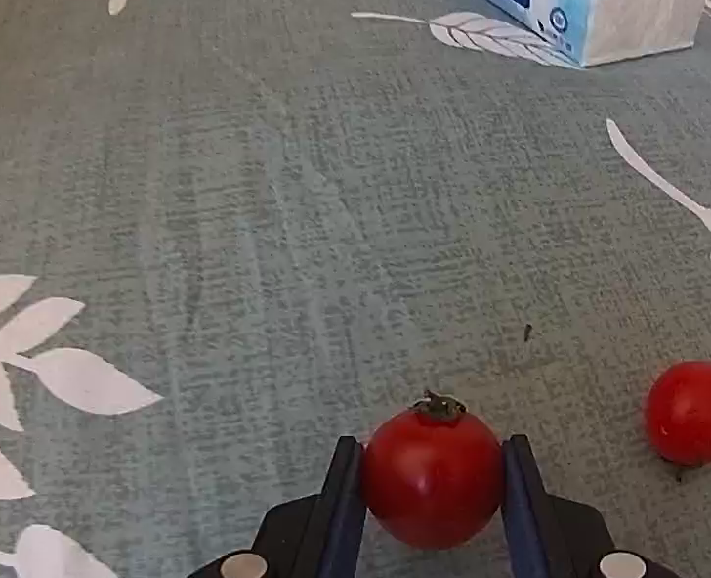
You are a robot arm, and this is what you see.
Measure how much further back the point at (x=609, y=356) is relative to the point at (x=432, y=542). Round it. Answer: 0.05 m
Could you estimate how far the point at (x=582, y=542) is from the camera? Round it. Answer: 0.08 m
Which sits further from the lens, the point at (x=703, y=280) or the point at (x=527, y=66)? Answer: The point at (x=527, y=66)
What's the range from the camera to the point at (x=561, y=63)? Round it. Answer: 0.25 m
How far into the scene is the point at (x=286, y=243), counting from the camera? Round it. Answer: 0.18 m
